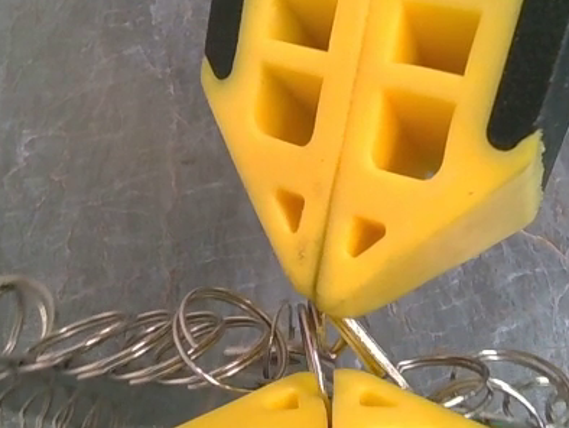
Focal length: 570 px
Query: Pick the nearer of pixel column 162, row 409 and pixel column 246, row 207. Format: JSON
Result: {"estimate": "pixel column 162, row 409"}
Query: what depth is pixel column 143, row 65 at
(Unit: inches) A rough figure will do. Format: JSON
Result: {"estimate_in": 14}
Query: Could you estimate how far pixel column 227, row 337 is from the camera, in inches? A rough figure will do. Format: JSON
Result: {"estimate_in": 11}
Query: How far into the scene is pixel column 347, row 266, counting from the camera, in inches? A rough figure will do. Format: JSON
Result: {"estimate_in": 3}
